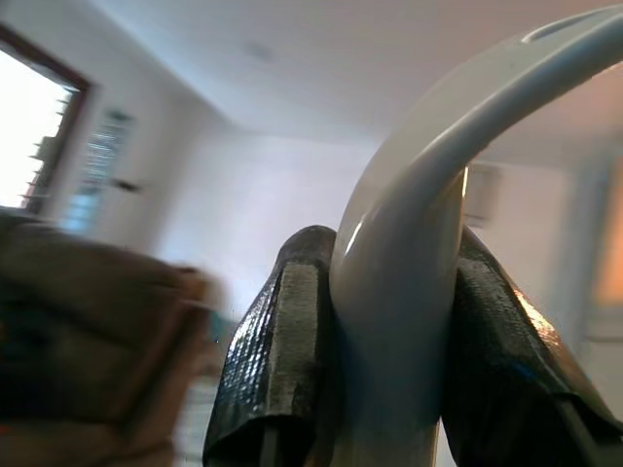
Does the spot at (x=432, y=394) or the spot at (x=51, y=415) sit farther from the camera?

The spot at (x=51, y=415)

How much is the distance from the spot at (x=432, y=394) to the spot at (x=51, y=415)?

Roughly 109.0 centimetres

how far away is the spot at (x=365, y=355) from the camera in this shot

Roughly 6.5 centimetres

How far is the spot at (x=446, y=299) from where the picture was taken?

Roughly 6.1 centimetres

